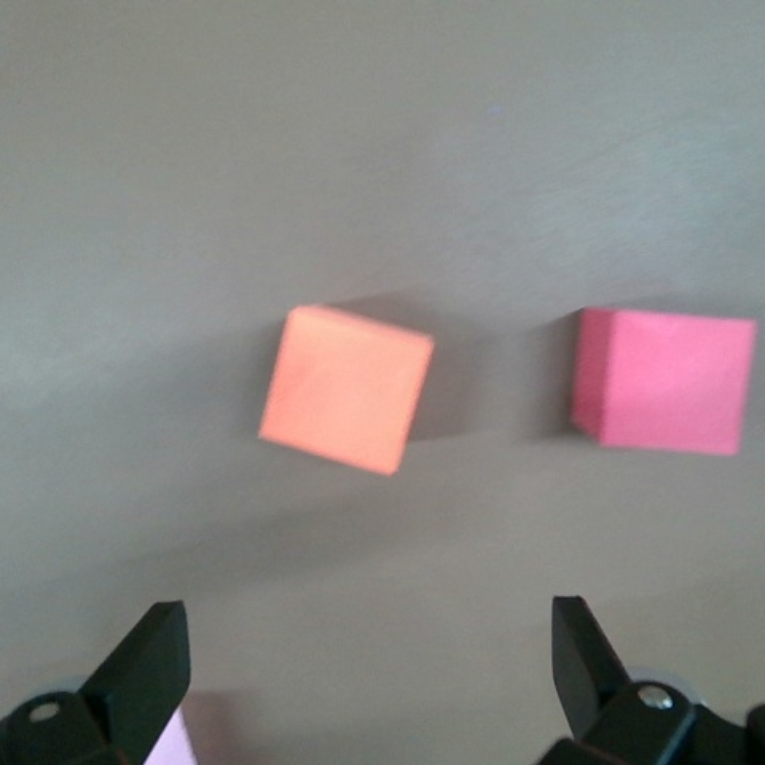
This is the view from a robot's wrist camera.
Query: To crop away whatever lies beyond the orange cube @ (349, 373), on the side opposite the pink block @ (660, 378), which edge of the image would you trim, left or right?
Result: left
Query: If I nudge the orange cube @ (349, 373) away from the pink block @ (660, 378), which way does it travel in the photo, right or left?
Result: left
